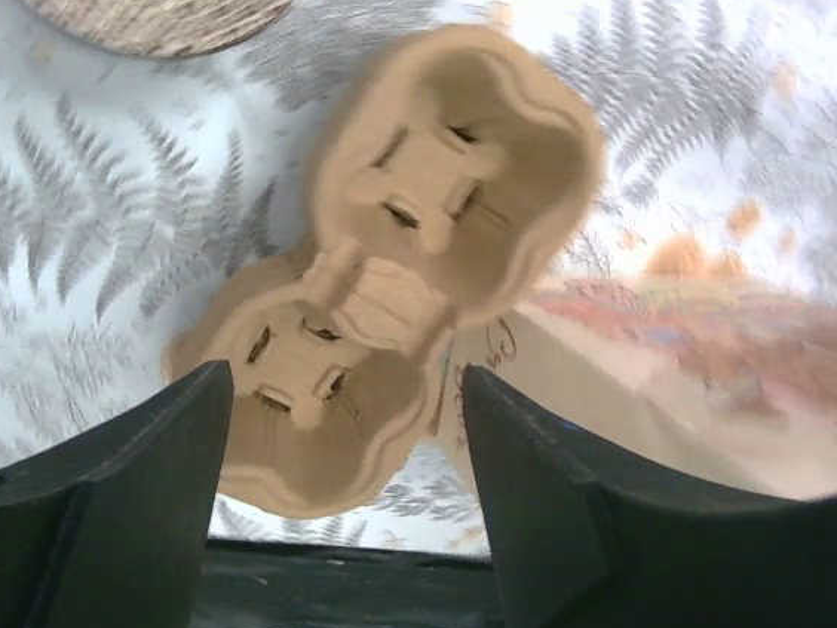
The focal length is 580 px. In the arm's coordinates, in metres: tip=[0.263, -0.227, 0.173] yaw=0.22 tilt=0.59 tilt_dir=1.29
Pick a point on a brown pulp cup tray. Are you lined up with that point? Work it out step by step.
Brown pulp cup tray: at (456, 172)
Spot straight below the gripper: (281, 279)
Gap right in the picture ≈ 0.087 m
Gap up in the picture ≈ 0.033 m
Picture right, in the arm's axes = (cos(yaw), sin(yaw)) = (cos(0.22), sin(0.22)) = (0.976, 0.218)
Picture up, in the arm's axes = (-sin(yaw), cos(yaw)) = (-0.218, 0.976)
Move = gap right × picture right + gap up × picture up = 0.087 × (0.976, 0.218) + 0.033 × (-0.218, 0.976) = (0.078, 0.051) m
Goal = tip + move = (0.263, -0.227) + (0.078, 0.051) = (0.341, -0.176) m
Distance to move = √(0.078² + 0.051²) = 0.093 m
Lined up (within 0.02 m)? 0.093 ≥ 0.02, so no
